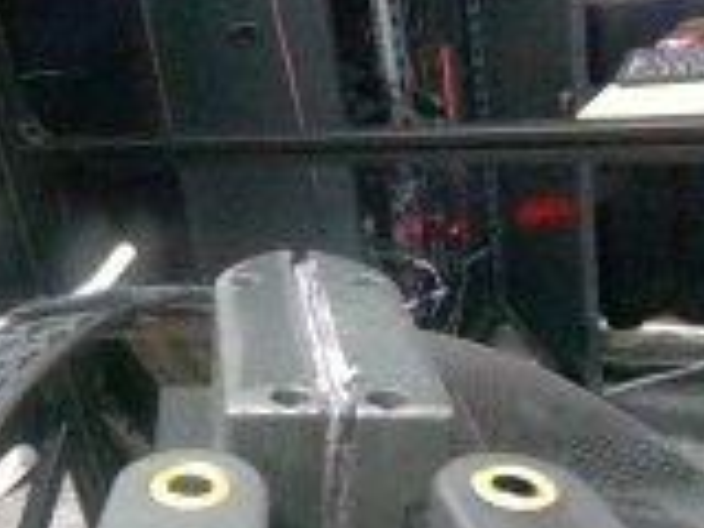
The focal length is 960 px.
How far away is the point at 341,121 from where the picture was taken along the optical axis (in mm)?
1536

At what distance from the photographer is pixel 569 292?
1.882m

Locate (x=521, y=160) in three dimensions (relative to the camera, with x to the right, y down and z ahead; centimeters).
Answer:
(17.2, -10.8, 104.9)

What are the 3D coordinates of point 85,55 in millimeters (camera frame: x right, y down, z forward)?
(-392, -307, 1371)

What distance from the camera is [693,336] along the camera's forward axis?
214.1 centimetres

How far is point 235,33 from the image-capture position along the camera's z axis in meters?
1.512

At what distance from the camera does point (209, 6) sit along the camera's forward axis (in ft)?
4.949

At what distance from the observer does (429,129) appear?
1089 mm

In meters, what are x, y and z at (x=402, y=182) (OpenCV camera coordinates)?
(0.094, -0.165, 2.001)

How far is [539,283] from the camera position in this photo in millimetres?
1992

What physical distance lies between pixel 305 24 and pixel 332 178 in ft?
0.802

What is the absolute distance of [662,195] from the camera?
2089 millimetres

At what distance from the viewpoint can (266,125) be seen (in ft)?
5.115
